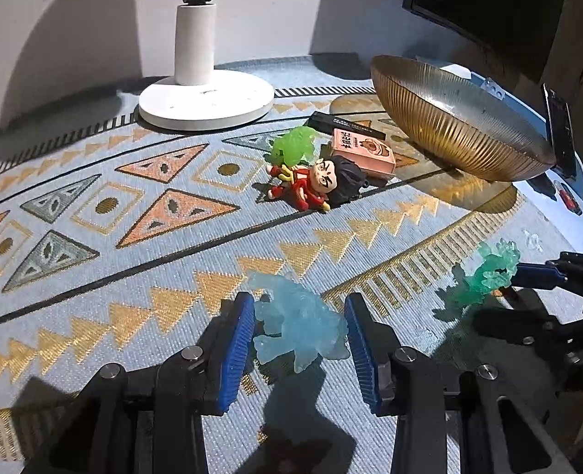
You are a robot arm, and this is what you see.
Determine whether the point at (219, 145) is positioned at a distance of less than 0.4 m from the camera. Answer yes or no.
yes

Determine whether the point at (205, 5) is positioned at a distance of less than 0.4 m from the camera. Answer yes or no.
yes

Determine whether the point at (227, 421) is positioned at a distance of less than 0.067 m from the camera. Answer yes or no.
no

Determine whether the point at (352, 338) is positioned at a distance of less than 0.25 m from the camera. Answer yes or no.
yes

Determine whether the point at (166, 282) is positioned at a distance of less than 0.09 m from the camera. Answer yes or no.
no

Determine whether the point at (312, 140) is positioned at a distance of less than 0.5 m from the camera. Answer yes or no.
yes

